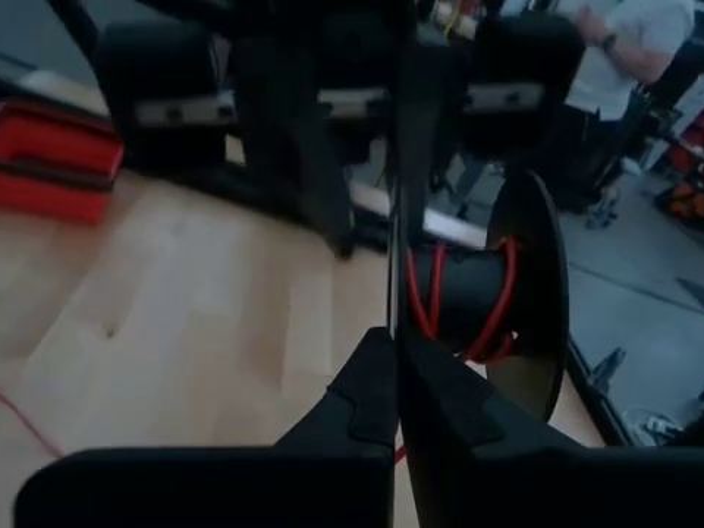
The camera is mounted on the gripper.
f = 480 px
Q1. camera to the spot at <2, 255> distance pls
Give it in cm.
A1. It's roughly 36.7 cm from the lens.

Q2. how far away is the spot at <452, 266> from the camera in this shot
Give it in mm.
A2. The spot at <452, 266> sits about 133 mm away.

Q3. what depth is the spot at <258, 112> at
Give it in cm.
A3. Roughly 17.2 cm.

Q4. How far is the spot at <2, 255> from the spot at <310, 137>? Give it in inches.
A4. They're about 13.1 in apart.

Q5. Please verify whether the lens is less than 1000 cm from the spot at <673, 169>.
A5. yes

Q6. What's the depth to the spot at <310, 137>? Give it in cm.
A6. Depth: 16.2 cm.

